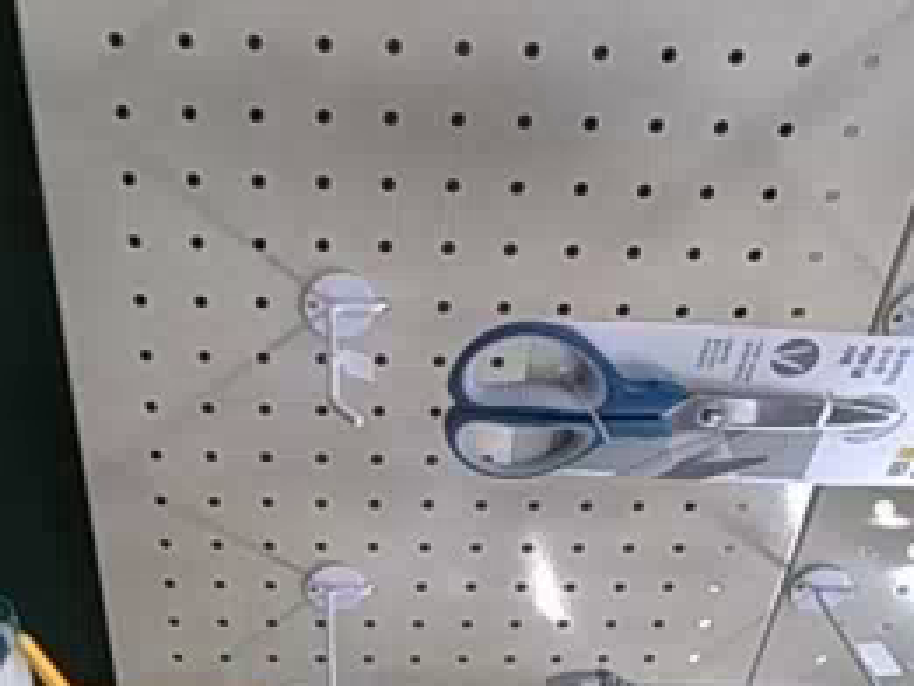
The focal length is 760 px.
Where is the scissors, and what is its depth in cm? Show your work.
Location: (565, 414)
Endpoints: (453, 400), (873, 400)
Apparent size = 873 - 453 = 420 px
Physical size: about 16.1 cm
Distance from the camera = focal length * physical size / apparent size = 760 * 16.1 / 420 = 29.1 cm
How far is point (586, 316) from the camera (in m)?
0.367
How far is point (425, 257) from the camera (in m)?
0.354
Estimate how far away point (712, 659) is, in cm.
46.7
